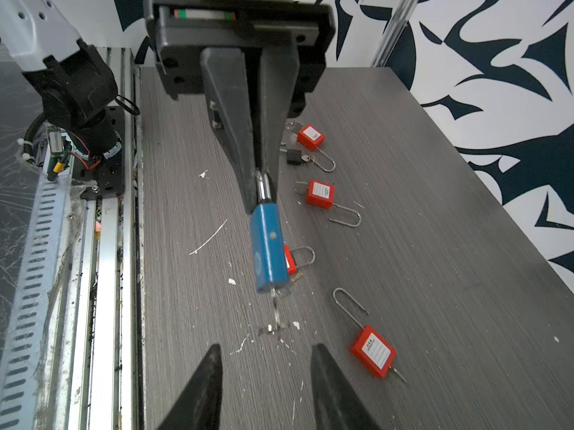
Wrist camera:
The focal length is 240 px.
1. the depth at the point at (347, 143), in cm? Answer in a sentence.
From the lens, the point at (347, 143) is about 55.5 cm away.
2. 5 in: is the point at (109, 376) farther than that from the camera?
Yep
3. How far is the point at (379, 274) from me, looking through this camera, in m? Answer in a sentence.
The point at (379, 274) has a depth from the camera of 0.402 m.
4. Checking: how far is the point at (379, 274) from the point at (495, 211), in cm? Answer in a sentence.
In the real scene, the point at (379, 274) and the point at (495, 211) are separated by 34.0 cm, point to point.
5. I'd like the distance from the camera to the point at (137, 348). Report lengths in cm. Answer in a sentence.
The camera is separated from the point at (137, 348) by 27.7 cm.
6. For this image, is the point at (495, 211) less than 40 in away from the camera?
Yep
